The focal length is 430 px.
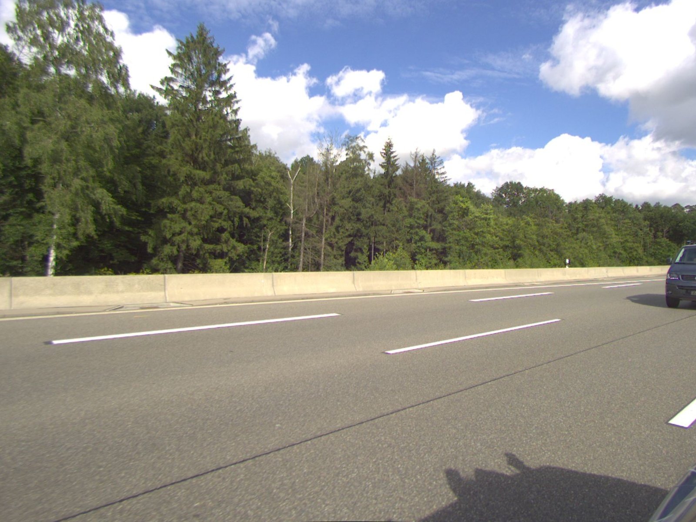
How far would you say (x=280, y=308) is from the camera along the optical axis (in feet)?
39.0

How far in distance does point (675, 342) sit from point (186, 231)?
35.9m

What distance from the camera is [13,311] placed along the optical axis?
1021 cm

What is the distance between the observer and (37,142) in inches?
1014

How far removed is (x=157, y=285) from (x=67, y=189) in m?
19.8

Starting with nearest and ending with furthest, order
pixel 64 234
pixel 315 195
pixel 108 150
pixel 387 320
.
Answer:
pixel 387 320 → pixel 108 150 → pixel 64 234 → pixel 315 195

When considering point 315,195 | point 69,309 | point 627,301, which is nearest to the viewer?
point 69,309

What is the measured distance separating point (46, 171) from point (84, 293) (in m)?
21.7

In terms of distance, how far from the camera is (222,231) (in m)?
44.8

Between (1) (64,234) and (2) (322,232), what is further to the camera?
(2) (322,232)

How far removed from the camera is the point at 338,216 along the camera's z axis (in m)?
46.8

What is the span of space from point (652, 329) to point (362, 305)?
7.14 metres

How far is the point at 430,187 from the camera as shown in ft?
203

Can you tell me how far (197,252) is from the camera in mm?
40289

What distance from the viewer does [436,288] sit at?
748 inches

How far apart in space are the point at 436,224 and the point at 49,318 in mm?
54691

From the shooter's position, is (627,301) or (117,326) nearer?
(117,326)

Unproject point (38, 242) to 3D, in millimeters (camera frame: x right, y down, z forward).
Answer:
(-22550, -1296, 31956)

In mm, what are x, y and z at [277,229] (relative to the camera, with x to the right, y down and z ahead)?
(-7483, -3197, 46378)

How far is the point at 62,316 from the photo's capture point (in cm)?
1014

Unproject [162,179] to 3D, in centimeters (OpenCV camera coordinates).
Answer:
(-1663, -700, 3892)

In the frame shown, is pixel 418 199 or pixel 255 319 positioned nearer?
pixel 255 319

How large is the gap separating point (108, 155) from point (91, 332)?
24.2 meters
